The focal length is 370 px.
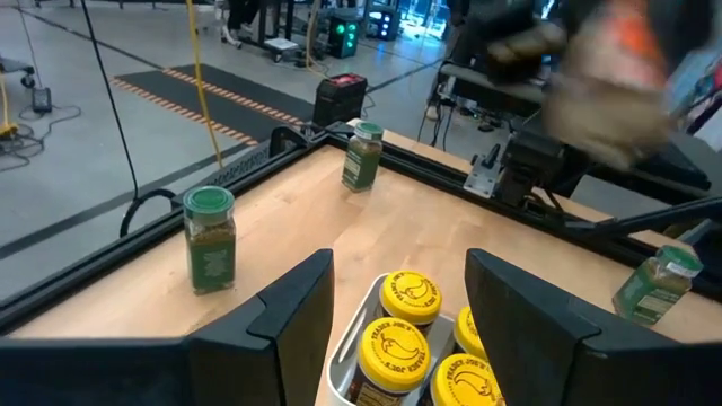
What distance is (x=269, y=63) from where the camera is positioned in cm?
390.5

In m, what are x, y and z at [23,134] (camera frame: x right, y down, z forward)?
(-1.841, -0.389, 1.954)

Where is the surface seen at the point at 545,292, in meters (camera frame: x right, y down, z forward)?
(0.038, 0.018, 0.075)

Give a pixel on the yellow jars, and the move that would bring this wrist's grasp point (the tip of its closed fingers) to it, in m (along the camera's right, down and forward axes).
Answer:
(397, 340), offset (0.013, 0.071, 0.137)

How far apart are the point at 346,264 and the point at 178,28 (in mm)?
4892

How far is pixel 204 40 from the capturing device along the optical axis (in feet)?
13.562

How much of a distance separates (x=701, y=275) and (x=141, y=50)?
420.8 cm

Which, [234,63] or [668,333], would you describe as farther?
[234,63]

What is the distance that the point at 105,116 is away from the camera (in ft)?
7.541

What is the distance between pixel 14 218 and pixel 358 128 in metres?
1.695

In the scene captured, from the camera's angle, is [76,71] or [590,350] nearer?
[590,350]

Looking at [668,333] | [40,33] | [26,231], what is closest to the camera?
[668,333]

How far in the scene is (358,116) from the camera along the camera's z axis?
299.5 cm

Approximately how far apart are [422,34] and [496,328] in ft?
17.951

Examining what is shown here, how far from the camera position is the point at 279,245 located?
1.522 ft

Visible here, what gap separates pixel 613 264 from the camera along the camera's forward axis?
23.25 inches

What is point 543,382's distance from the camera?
6.8cm

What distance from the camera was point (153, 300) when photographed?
0.358m
